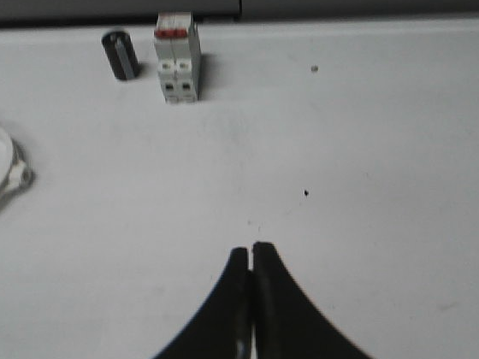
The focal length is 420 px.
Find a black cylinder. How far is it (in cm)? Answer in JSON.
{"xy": [117, 44], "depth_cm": 45.0}
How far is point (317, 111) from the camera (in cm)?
44.4
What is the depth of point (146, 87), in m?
0.476
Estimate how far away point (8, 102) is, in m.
0.470
